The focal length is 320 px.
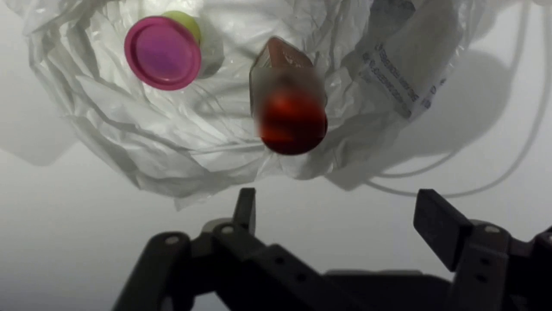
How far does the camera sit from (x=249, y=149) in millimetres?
306

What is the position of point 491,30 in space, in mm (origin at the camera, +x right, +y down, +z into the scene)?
(187, -110, 276)

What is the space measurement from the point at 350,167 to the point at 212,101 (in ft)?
0.59

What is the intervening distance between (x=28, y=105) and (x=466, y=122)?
1.439 ft

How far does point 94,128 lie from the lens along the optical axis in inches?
10.58

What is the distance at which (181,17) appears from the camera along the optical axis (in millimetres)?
237

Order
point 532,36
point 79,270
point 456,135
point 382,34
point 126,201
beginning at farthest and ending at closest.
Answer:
1. point 79,270
2. point 126,201
3. point 456,135
4. point 532,36
5. point 382,34

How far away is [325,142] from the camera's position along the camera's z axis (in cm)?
27.3

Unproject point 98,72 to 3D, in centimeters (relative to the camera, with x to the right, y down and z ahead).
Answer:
(-15.2, -7.3, 27.0)

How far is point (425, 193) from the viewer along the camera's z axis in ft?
0.50

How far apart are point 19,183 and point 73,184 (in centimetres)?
5.8

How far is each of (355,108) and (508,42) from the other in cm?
15.8

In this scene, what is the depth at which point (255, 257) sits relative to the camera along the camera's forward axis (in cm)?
9.3

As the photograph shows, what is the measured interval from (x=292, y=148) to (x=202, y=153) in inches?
5.27

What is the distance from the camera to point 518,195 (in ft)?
1.37

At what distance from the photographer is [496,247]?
0.343 feet

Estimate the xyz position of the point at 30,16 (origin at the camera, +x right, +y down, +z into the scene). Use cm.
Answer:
(-15.6, -8.9, 20.0)

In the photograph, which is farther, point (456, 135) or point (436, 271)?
point (436, 271)

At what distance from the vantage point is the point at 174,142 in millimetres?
307

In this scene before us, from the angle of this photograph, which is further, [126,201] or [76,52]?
[126,201]

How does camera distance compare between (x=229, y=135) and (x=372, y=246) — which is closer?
(x=229, y=135)

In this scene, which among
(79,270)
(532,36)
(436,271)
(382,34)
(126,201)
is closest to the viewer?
(382,34)

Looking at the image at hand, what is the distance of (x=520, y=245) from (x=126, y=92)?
0.29 meters
